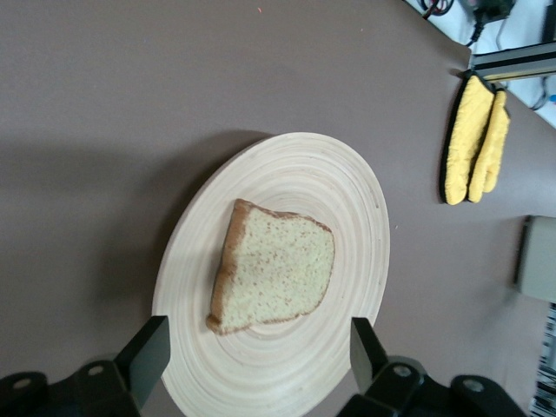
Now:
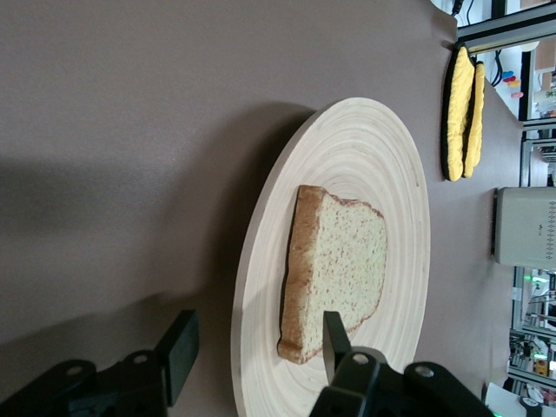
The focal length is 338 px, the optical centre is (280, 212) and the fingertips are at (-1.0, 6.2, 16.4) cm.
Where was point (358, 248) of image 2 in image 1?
[296, 254]
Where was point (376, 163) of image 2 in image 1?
[331, 185]
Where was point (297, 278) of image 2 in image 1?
[225, 269]
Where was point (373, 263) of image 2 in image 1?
[316, 269]
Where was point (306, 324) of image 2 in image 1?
[227, 306]
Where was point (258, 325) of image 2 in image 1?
[184, 300]
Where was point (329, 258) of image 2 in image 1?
[258, 258]
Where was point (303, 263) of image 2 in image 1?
[230, 259]
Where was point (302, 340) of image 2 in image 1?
[221, 317]
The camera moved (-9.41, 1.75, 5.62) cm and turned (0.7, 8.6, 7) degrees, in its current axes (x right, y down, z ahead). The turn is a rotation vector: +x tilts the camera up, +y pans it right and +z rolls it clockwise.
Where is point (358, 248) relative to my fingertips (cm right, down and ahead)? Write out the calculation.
In image 1: (296, 254)
Lens distortion: small
Corrected for the turn = (296, 254) rotated by (-0.7, -8.6, -7) degrees = (251, 259)
Shift in x = 251 - 358 = -107 px
Pixels from centre = 251 - 280 = -29 px
Depth = (focal length * move right - pixels from centre * move ahead) / shift = (338 * (-9.41) - (-29) * 5.62) / (-107) = (-3180.58 - (-162.98)) / (-107) = -3017.6 / (-107) = 28.2 cm
Right of the camera = (x - centre x) * depth / focal length = (358 - 280) * 28.2 / 338 = 6.5 cm
Down from the camera = (y - centre y) * depth / focal length = (248 - 212) * 28.2 / 338 = 3.0 cm
Offset = (right, down, depth) - fingertips = (6.5, 3.0, 28.2) - (-1.0, 6.2, 16.4) = (7.5, -3.2, 11.8) cm
If I closed now, would that point be between the fingertips? no
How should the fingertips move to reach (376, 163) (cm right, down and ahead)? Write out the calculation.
In image 1: (331, 185)
Lens distortion: small
Corrected for the turn = (331, 185) rotated by (-0.7, -8.6, -7) degrees = (277, 187)
Shift in x = 277 - 376 = -99 px
Pixels from centre = 277 - 280 = -3 px
Depth = (focal length * move right - pixels from centre * move ahead) / shift = (338 * (-9.41) - (-3) * 5.62) / (-99) = (-3180.58 - (-16.86)) / (-99) = -3163.72 / (-99) = 32.0 cm
Right of the camera = (x - centre x) * depth / focal length = (376 - 280) * 32.0 / 338 = 9.1 cm
Down from the camera = (y - centre y) * depth / focal length = (163 - 212) * 32.0 / 338 = -4.6 cm
Offset = (right, down, depth) - fingertips = (9.1, -4.6, 32.0) - (-1.0, 6.2, 16.4) = (10.1, -10.8, 15.6) cm
If I closed now, would that point be between the fingertips? no
